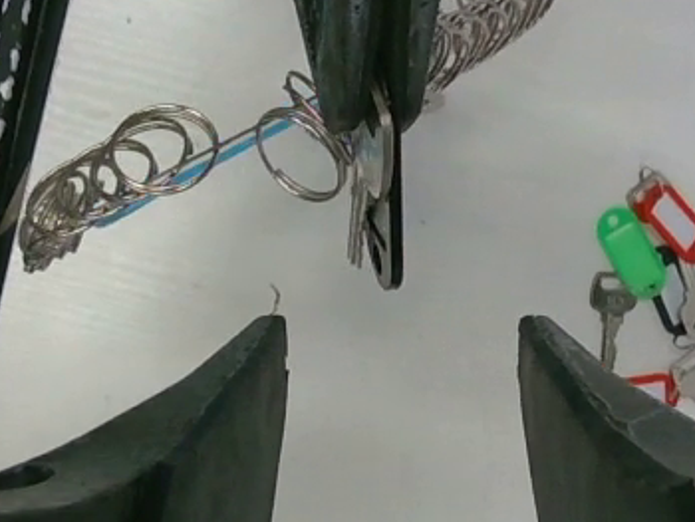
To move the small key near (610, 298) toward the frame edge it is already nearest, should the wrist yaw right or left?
Left
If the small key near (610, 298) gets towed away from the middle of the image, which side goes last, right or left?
Left
